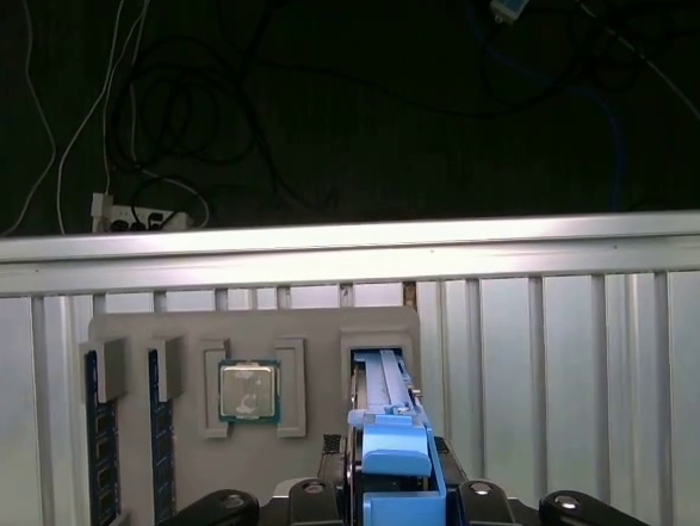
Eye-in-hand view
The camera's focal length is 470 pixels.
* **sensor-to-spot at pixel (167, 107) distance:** 116 centimeters.
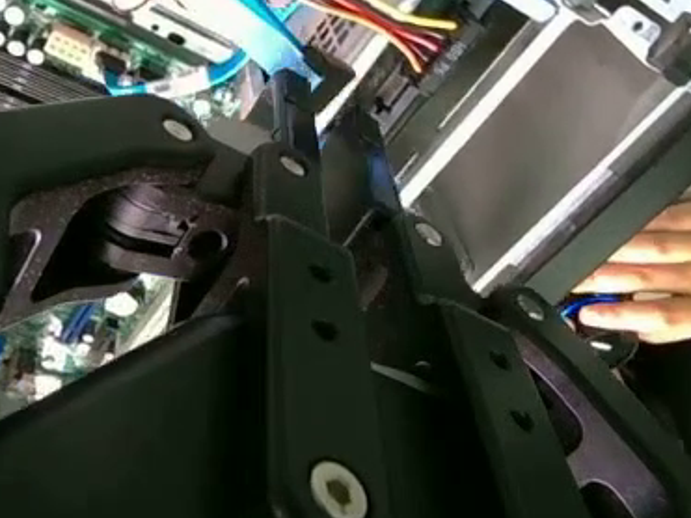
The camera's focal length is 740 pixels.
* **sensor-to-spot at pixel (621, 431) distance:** 11 centimeters.
